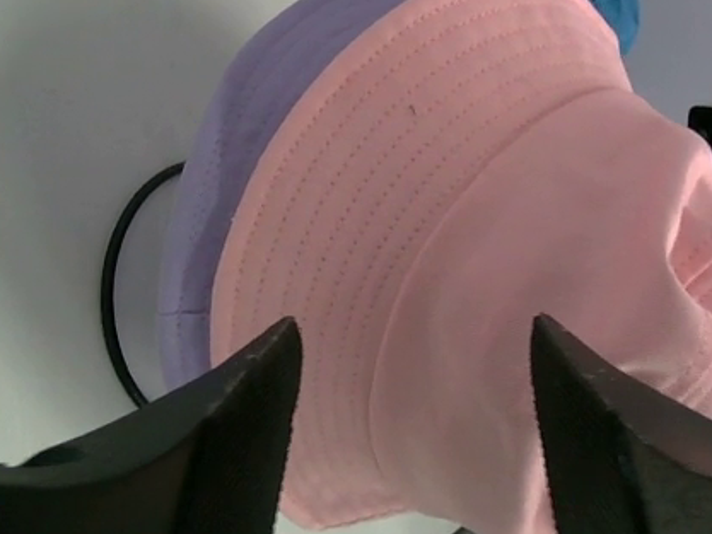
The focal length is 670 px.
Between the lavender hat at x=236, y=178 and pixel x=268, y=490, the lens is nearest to pixel x=268, y=490.
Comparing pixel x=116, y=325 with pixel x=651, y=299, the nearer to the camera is pixel x=651, y=299.
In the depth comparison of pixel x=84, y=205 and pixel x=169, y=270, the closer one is pixel x=169, y=270.
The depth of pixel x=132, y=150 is 0.316 m.
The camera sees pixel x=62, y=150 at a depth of 0.285 m.
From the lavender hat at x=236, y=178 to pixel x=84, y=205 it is 0.123 m.
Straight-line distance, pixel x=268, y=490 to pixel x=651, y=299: 0.107 m.
